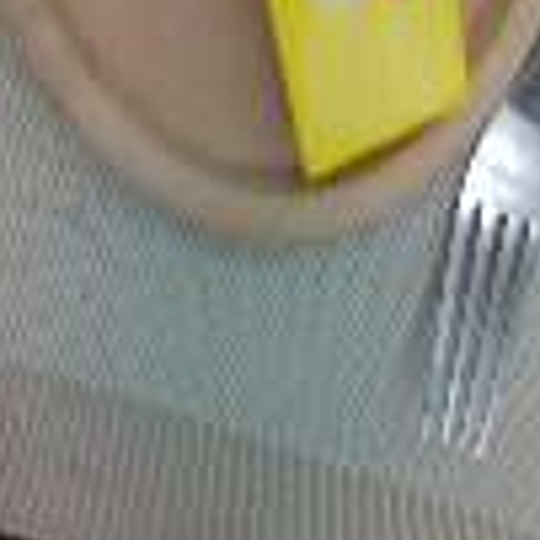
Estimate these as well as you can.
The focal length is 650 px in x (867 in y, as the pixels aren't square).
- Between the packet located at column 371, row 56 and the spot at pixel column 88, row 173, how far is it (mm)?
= 75
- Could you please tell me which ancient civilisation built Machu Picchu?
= Machu Picchu was built by the Inca in the fifteenth century.
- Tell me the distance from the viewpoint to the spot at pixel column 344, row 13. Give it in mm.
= 125
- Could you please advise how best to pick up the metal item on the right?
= Grip it by the handle and keep clear of the pointed tines.
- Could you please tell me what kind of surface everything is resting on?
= A woven, light-coloured placemat or cloth.
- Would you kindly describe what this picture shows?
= A slightly blurry close-up shows a bright yellow object on a round wooden plate or tray, with a metal fork beside it on a woven surface.
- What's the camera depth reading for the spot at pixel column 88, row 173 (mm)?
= 162
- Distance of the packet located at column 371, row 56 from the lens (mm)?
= 127
